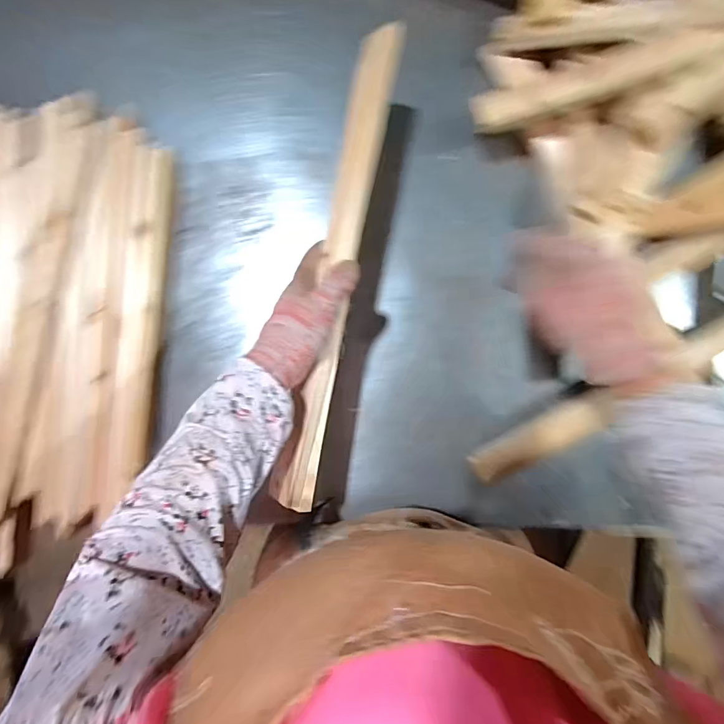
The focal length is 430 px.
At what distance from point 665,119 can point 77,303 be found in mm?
710

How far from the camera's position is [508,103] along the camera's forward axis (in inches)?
19.44

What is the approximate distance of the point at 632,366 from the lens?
377 millimetres

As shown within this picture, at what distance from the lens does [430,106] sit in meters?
0.553

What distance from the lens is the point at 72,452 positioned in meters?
0.531

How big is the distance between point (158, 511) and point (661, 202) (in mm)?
582

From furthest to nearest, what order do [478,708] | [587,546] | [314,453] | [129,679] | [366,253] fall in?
[587,546] > [366,253] > [314,453] > [129,679] > [478,708]

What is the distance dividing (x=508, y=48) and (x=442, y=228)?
0.227 m

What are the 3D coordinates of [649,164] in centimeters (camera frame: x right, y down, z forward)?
(32.2, -22.1, 48.3)

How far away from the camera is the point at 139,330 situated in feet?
1.764

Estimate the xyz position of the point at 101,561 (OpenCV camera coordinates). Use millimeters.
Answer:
(-179, 137, 296)

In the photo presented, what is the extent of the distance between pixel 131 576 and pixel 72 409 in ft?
1.074

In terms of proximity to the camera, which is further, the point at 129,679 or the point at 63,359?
the point at 63,359

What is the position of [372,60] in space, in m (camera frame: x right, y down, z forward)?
(0.010, -0.306, 0.438)

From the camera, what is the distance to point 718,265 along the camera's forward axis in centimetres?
58.0

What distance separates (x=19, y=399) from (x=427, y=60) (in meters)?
0.653

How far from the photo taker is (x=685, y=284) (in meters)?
0.552

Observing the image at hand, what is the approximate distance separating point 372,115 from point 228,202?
8.97 inches

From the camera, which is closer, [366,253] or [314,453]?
[314,453]

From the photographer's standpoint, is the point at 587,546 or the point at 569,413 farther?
the point at 587,546

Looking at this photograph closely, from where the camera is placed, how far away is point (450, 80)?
1.777 feet

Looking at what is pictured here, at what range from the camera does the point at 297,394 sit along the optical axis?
436 mm

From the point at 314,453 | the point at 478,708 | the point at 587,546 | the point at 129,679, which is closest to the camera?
the point at 478,708
